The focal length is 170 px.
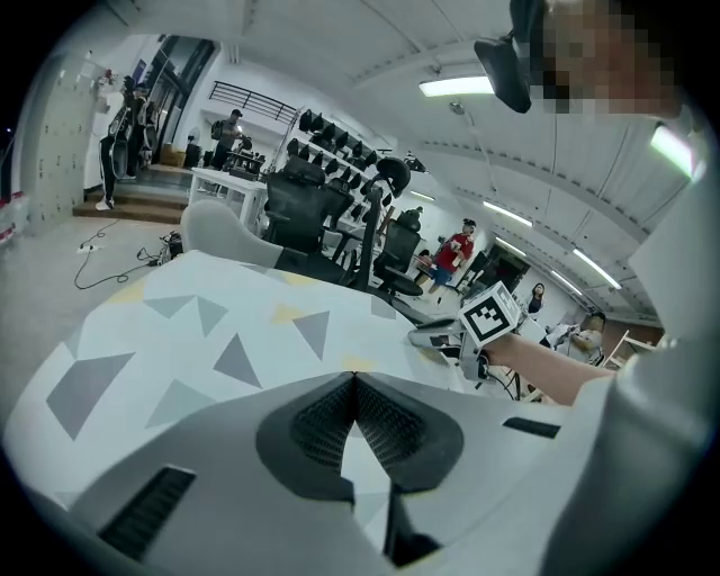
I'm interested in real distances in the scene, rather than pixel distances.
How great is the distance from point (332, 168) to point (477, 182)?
10.713 ft

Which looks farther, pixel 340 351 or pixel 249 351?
pixel 340 351

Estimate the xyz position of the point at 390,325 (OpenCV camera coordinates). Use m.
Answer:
(0.070, 0.086, 0.367)

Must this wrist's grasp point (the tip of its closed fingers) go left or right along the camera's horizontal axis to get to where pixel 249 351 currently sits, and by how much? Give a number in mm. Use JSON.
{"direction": "left", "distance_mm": 146}

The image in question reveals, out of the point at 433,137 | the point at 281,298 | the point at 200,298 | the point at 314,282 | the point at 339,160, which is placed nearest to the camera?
the point at 200,298

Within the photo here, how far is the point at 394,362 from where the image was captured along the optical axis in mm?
282

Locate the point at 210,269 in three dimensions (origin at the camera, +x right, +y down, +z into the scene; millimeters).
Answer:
(-278, -33, 259)

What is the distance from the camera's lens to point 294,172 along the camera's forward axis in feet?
3.511

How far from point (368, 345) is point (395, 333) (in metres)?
0.088

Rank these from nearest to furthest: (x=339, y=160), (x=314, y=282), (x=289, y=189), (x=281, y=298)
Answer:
(x=281, y=298), (x=314, y=282), (x=289, y=189), (x=339, y=160)

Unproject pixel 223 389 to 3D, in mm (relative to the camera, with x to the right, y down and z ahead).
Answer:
(-147, 112, 138)

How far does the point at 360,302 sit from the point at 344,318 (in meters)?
0.081

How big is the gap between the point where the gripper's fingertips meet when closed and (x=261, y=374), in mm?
145

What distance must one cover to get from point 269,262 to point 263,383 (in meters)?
0.646

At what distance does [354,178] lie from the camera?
2.346 metres

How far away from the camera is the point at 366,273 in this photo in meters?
0.750

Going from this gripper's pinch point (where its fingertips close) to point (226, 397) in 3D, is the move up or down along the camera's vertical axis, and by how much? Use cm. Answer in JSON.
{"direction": "down", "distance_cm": 6.6}

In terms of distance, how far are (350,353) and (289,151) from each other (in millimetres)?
2388

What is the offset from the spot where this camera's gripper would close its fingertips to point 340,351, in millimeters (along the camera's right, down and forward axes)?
(-38, 47, 144)

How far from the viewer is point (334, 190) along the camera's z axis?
189.9 centimetres

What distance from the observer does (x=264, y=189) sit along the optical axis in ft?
3.708

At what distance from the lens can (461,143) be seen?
2193mm

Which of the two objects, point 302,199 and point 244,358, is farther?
point 302,199

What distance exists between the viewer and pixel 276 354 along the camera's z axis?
0.656 ft

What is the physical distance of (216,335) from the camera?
0.175 m

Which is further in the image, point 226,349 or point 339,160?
point 339,160

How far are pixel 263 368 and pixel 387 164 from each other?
82.6 centimetres
